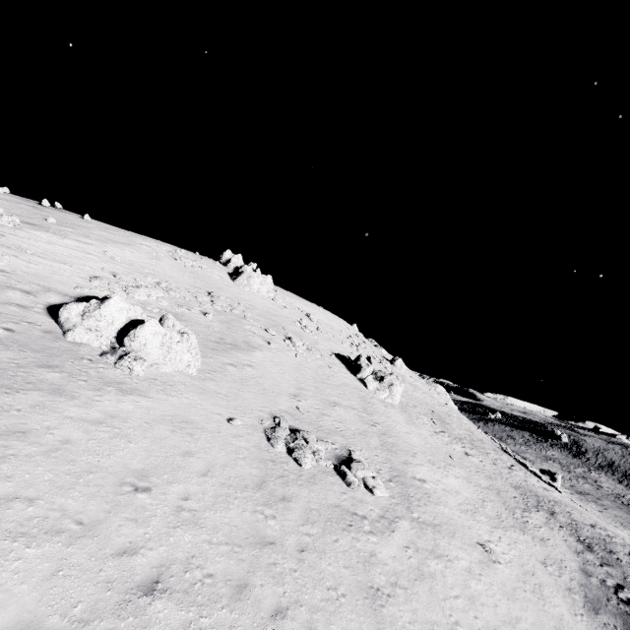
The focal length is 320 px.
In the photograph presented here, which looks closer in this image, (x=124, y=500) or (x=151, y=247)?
(x=124, y=500)

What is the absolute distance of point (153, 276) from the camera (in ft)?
97.3

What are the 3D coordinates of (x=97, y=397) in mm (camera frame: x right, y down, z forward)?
(-8613, 3262, 12500)

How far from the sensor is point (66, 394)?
11.9 m

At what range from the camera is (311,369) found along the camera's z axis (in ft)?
96.0

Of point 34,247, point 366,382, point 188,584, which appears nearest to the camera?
point 188,584

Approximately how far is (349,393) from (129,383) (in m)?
19.0

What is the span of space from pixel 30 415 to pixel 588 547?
31.9 metres

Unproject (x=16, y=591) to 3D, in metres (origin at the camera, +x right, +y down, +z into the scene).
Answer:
(-5.91, 5.46, 6.23)

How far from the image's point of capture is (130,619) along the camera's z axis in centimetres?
662

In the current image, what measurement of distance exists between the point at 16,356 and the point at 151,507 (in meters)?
8.68

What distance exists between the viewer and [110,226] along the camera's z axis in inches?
1505

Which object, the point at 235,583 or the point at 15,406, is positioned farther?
the point at 15,406

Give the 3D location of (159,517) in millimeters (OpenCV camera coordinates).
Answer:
(-4499, 5870, 9141)

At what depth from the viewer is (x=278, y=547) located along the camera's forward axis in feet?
33.1

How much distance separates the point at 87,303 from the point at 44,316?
2354mm

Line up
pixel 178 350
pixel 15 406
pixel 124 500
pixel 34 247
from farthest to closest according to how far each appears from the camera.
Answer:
pixel 34 247
pixel 178 350
pixel 15 406
pixel 124 500

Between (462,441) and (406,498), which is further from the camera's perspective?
(462,441)

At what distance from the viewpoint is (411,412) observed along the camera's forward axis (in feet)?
113

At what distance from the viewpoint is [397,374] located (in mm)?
54719

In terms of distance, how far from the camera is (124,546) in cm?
793

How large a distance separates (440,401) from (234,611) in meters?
54.6

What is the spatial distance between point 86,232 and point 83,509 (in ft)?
105
